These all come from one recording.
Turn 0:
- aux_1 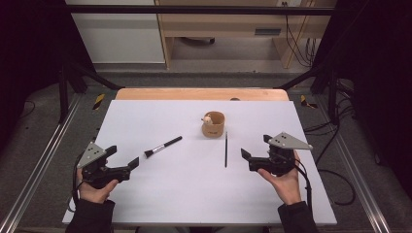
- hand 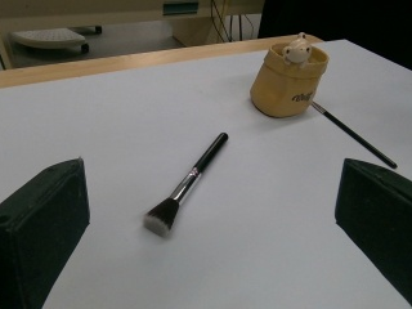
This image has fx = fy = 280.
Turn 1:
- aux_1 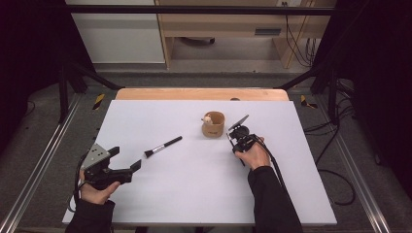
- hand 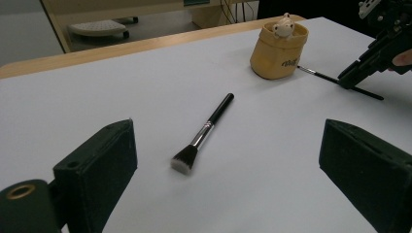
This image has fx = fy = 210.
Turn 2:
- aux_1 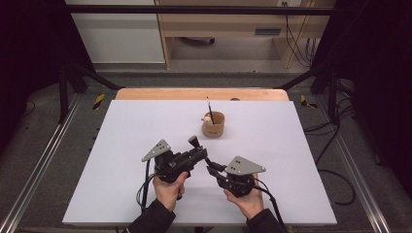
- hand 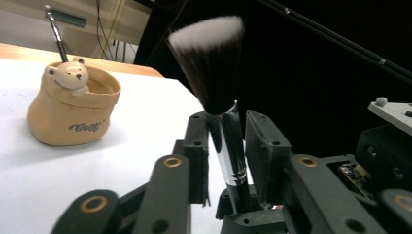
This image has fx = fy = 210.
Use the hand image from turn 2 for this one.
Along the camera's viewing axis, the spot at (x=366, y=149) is 14.4 centimetres out.
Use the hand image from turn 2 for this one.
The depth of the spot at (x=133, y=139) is 31.5 centimetres.
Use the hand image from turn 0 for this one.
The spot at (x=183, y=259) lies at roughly 21.6 centimetres from the camera.
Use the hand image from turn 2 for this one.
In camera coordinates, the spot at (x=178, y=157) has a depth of 7.4 centimetres.
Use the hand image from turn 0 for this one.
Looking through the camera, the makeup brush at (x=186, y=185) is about 26.2 centimetres away.
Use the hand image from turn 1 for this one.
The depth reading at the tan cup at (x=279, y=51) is 33.4 centimetres.
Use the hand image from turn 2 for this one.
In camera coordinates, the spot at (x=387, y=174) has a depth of 13.5 centimetres.
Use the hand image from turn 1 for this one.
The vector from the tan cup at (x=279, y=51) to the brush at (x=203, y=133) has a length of 18.7 centimetres.
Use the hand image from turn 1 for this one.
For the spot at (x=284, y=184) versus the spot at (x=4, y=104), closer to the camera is the spot at (x=284, y=184).
